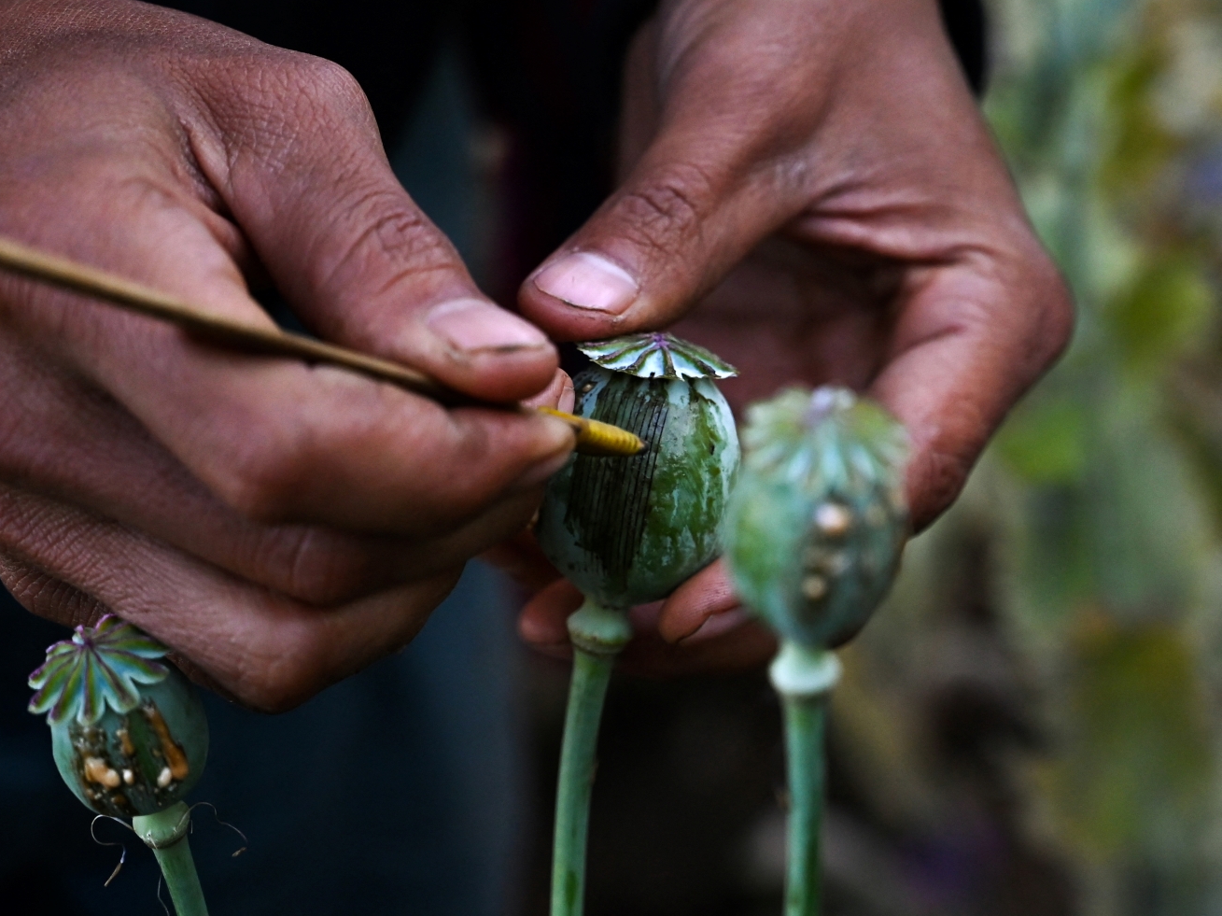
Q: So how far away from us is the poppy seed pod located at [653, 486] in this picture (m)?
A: 0.369 meters
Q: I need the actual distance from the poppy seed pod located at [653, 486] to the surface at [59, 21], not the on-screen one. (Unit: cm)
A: 12.7 centimeters
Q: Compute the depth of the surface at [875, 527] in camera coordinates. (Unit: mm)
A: 285 millimeters
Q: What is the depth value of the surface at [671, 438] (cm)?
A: 36.9 centimeters
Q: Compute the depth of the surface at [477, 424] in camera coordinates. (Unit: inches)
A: 13.0 inches
